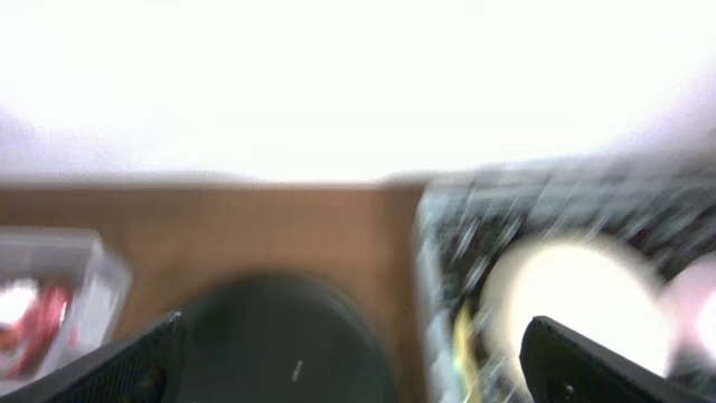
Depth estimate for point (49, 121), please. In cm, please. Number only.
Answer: 53.0
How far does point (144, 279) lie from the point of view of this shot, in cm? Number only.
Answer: 54.3
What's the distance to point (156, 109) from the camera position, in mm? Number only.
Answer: 500
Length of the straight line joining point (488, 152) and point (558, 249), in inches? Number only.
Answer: 7.5
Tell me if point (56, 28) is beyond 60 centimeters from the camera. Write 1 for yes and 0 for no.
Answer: 0
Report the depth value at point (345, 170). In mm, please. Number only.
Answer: 607
